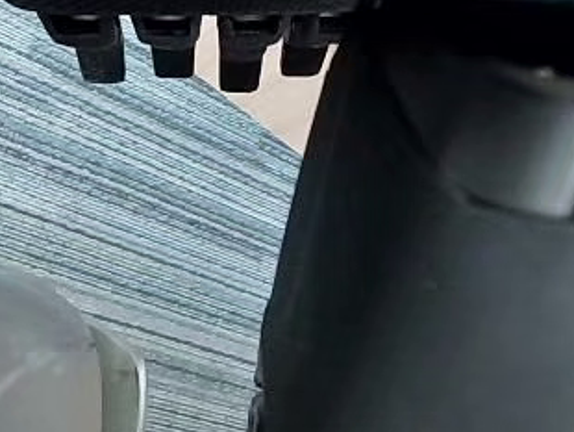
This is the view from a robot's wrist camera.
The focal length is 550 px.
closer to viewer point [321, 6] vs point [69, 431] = Point [321, 6]
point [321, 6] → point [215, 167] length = 48.5 centimetres
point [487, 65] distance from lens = 4.4 centimetres
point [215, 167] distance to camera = 54.5 centimetres
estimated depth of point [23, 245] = 42.9 centimetres
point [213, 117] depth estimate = 55.1 centimetres
